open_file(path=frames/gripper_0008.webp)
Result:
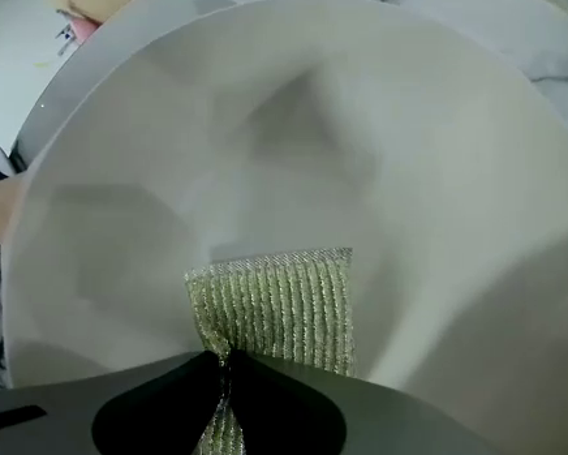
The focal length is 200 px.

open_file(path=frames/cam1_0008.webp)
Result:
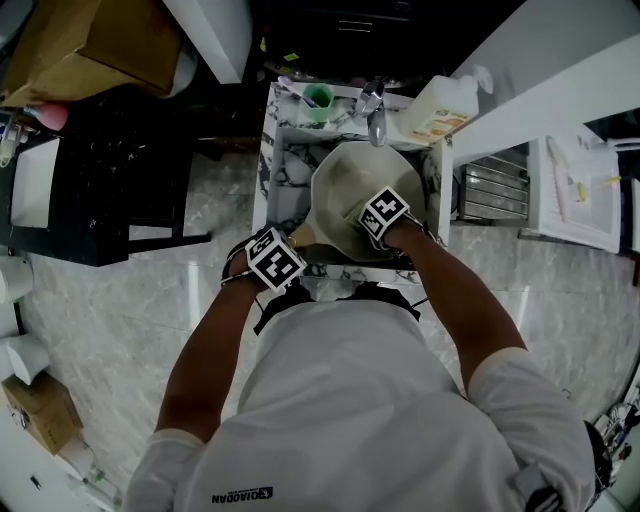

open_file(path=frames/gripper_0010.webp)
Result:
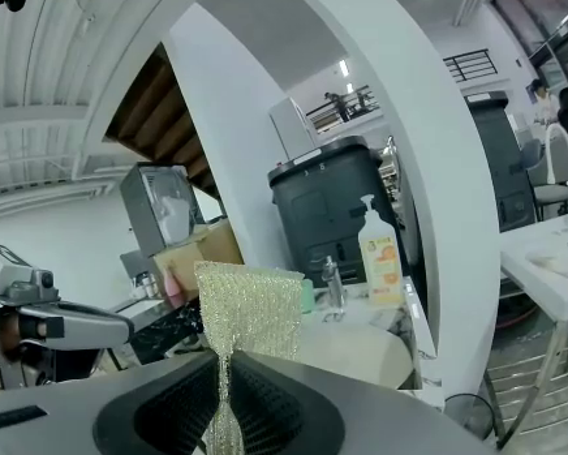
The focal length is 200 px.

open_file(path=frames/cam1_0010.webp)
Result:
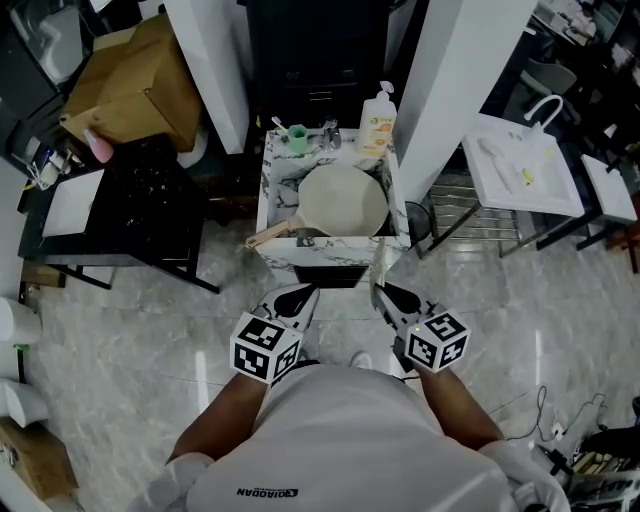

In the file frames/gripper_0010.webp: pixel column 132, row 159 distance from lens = 92.1 inches
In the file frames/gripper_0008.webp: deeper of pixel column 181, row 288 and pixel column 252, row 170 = Pixel column 252, row 170
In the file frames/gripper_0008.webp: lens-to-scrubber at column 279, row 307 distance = 4.3 inches
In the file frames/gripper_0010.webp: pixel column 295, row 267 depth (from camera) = 45.1 inches
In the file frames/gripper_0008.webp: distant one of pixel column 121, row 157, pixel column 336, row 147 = Pixel column 336, row 147
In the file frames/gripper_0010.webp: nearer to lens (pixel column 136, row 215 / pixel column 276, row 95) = Pixel column 136, row 215
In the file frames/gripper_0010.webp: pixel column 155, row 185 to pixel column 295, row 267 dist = 55.7 inches
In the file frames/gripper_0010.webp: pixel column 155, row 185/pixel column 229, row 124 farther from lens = Pixel column 155, row 185
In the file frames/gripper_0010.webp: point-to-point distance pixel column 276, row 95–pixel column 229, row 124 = 74.0 inches
